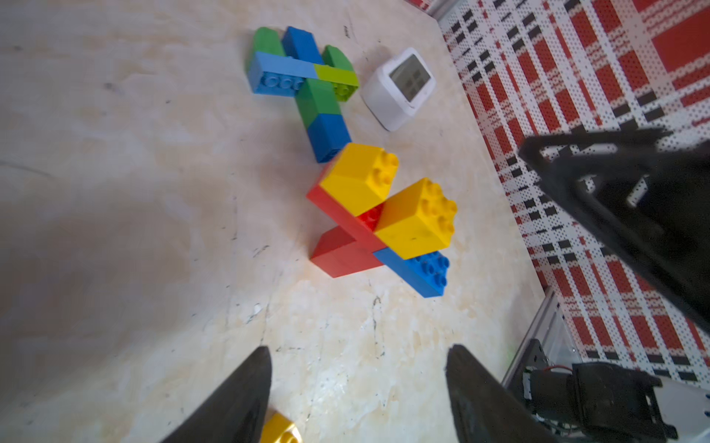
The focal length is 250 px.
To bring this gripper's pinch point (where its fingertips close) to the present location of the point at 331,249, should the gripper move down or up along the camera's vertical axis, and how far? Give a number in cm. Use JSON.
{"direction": "up", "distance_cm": 2.6}

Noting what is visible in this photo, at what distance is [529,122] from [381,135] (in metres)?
0.438

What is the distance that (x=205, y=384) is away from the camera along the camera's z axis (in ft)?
0.551

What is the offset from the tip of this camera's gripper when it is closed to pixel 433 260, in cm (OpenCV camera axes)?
(6.0, -1.9, 10.6)

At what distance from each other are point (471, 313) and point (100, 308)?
0.411 metres

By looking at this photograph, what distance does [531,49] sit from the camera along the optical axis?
1.833 ft

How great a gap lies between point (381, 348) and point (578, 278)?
579mm

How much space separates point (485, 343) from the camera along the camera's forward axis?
0.384 meters

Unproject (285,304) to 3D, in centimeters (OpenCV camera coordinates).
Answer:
(-6.3, 6.9, 21.5)

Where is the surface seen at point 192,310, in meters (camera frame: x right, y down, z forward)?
(-0.116, 0.060, 0.175)

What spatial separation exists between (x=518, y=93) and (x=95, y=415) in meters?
0.790

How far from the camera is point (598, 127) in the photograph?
1.658 ft

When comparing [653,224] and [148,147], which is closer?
[653,224]

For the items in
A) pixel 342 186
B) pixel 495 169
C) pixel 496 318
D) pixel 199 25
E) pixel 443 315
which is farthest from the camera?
pixel 495 169

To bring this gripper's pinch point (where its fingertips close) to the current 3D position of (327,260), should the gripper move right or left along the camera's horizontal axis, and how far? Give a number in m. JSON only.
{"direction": "left", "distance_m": 0.028}

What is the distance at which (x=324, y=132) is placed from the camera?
10.16 inches

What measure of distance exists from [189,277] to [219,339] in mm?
47

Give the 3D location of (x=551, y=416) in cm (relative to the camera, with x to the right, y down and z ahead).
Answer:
(26.4, 25.4, 34.0)

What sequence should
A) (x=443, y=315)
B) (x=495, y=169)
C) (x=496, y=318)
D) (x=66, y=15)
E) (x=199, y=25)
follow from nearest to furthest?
(x=66, y=15) < (x=199, y=25) < (x=443, y=315) < (x=496, y=318) < (x=495, y=169)

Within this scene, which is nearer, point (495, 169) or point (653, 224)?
point (653, 224)

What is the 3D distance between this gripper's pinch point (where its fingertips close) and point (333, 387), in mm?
156

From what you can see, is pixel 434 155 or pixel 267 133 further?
pixel 434 155

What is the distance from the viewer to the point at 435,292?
0.197 metres

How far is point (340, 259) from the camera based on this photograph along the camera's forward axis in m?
0.217

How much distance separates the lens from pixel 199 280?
182 millimetres

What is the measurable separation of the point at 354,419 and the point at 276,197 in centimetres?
20.3

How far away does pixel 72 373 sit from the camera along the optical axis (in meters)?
0.136
